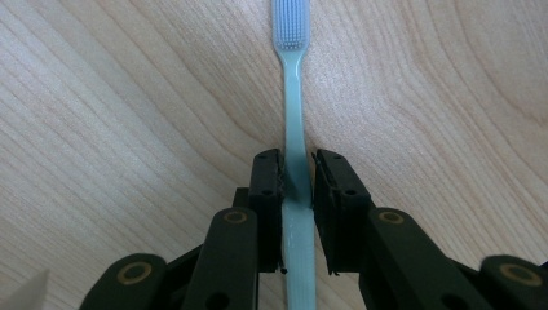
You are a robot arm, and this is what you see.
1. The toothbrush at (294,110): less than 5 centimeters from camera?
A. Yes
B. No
B. No
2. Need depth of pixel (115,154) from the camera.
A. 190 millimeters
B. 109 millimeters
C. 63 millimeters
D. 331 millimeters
B. 109 millimeters
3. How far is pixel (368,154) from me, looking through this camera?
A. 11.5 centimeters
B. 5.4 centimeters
A. 11.5 centimeters
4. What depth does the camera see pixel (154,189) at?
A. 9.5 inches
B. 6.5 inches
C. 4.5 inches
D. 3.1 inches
C. 4.5 inches
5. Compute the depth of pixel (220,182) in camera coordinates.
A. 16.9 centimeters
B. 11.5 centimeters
B. 11.5 centimeters
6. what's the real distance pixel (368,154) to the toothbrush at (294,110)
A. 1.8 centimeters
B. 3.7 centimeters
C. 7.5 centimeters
B. 3.7 centimeters
